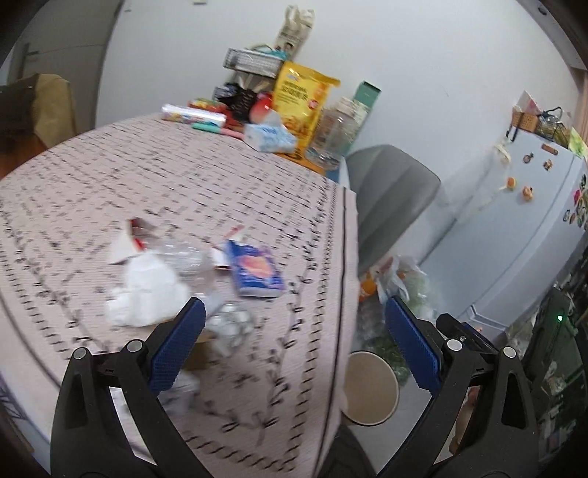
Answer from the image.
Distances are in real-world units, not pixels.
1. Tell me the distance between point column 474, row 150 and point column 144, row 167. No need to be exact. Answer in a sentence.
Between point column 474, row 150 and point column 144, row 167, the distance is 53in.
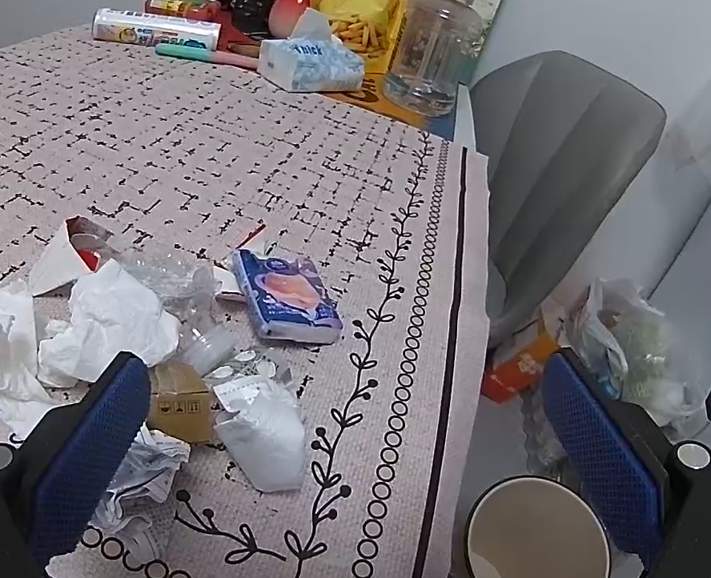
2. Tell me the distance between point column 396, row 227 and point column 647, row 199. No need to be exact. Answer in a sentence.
Between point column 396, row 227 and point column 647, row 199, the distance is 39in.
